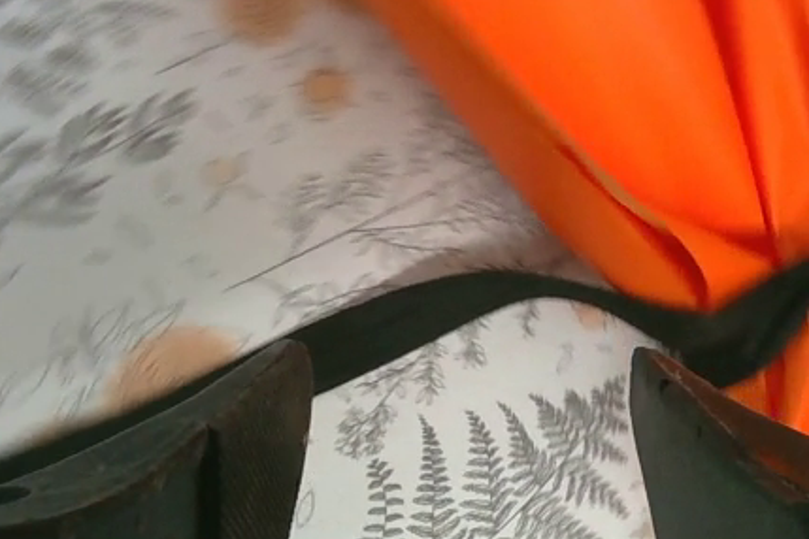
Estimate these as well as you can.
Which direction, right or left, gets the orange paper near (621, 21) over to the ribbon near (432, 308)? left
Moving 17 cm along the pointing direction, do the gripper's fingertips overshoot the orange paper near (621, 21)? yes
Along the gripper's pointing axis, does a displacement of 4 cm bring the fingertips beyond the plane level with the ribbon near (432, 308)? no
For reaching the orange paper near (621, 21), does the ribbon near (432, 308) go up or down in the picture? up
